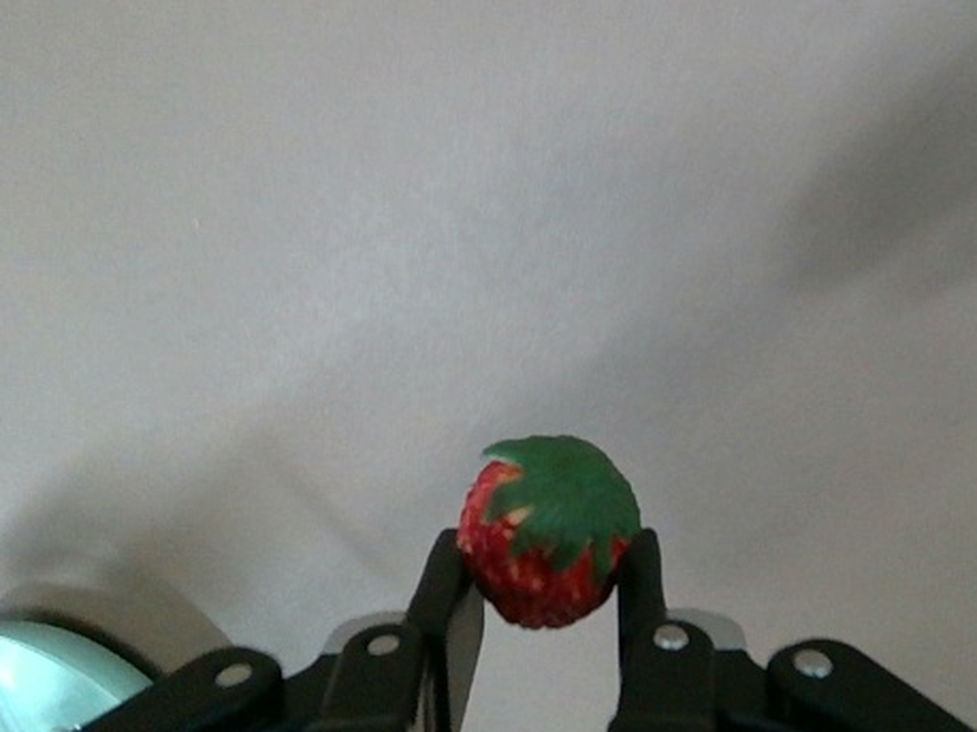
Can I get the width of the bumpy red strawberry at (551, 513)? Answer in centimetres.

2.8 centimetres wide.

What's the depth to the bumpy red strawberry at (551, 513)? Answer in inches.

The bumpy red strawberry at (551, 513) sits about 5.5 inches away.

